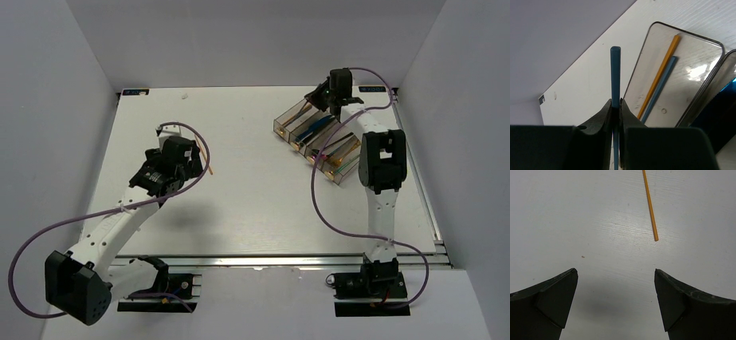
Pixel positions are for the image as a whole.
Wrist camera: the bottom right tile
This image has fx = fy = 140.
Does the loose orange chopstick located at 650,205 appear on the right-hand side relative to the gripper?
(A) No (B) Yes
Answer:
(B) Yes
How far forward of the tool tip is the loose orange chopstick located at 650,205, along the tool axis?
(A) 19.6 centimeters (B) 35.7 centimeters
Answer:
(A) 19.6 centimeters
